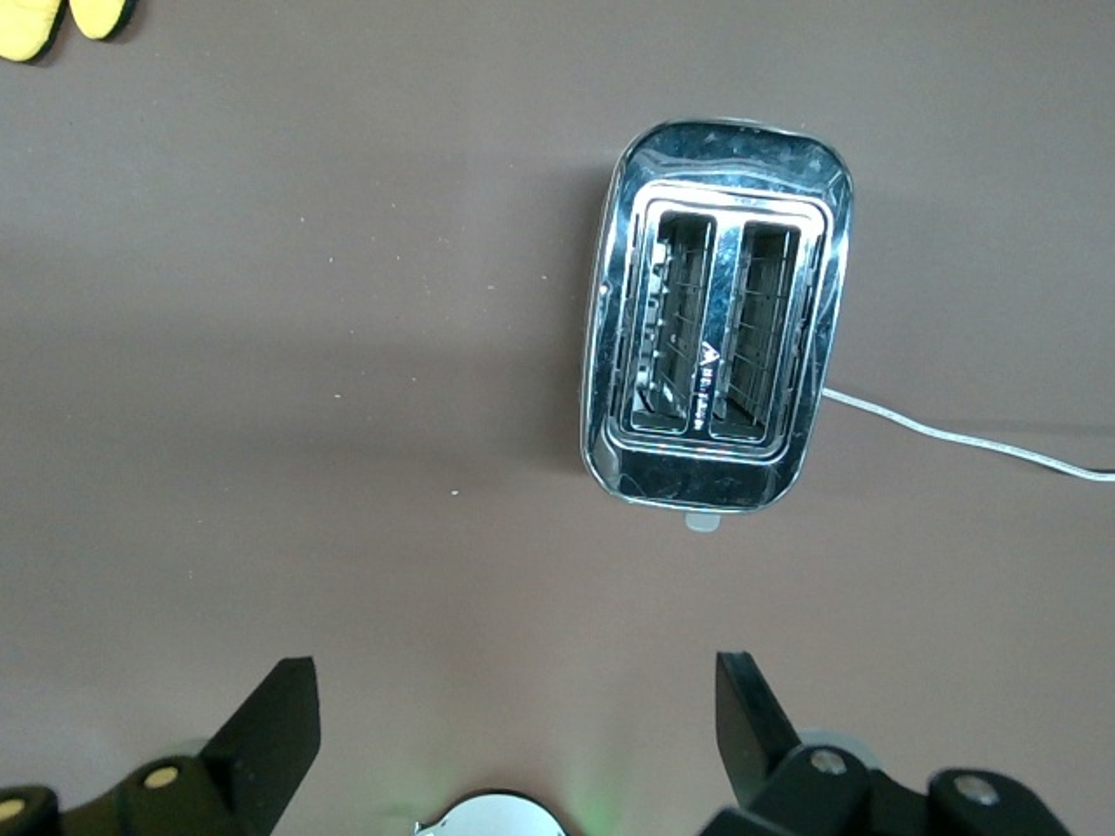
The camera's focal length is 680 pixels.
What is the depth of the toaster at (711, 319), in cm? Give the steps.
Actual size: about 24.6 cm
Edge pixels: (681, 509), (743, 122)
Size in the image = sqrt((743 - 681)^2 + (509 - 122)^2) = 392 px
Distance from the camera = focal length * actual size / size in the image = 680 * 24.6 / 392 = 42.7 cm
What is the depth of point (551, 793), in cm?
71.3
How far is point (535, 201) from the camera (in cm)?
57.9
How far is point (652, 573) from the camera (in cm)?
65.4
